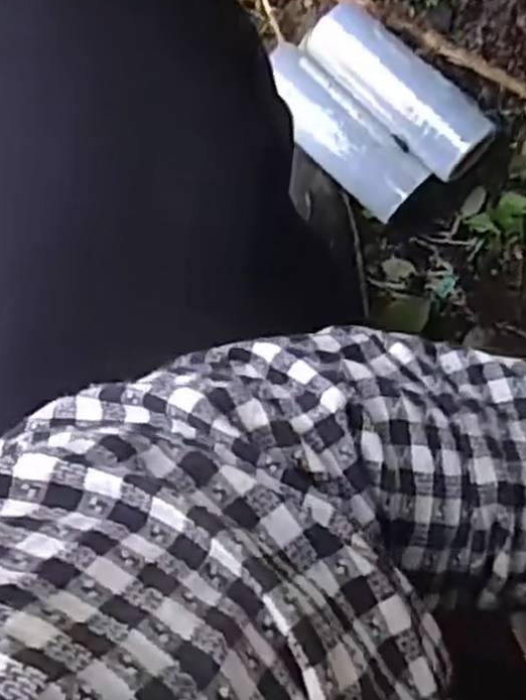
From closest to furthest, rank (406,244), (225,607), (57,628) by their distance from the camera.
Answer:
(57,628) < (225,607) < (406,244)

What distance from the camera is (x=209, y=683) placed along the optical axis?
14.5 cm

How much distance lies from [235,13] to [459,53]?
33.6cm

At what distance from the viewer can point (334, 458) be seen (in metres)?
0.238

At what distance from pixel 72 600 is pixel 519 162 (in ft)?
1.747

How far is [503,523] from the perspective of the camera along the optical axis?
26.8 centimetres

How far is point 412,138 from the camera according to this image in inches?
22.88

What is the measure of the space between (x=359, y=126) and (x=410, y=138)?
0.039 metres

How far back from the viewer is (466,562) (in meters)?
0.268

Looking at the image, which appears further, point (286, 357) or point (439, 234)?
point (439, 234)

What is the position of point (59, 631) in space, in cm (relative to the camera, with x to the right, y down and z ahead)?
(-3.3, 4.5, 13.6)

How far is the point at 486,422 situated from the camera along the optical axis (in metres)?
0.275

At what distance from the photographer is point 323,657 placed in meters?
0.165

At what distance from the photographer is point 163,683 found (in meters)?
0.137

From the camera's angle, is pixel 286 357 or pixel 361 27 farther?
pixel 361 27

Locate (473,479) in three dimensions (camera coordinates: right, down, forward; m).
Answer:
(0.069, 0.042, 0.265)

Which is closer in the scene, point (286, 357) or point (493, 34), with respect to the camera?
point (286, 357)

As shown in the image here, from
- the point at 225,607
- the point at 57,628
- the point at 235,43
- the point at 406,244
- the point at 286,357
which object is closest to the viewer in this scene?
the point at 57,628

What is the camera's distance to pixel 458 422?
0.268 m

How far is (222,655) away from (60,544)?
0.039 meters

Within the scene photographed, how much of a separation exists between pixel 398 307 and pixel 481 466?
0.363 m

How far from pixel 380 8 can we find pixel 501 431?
1.437ft

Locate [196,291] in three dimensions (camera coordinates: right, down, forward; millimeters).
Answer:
(-28, -25, 341)
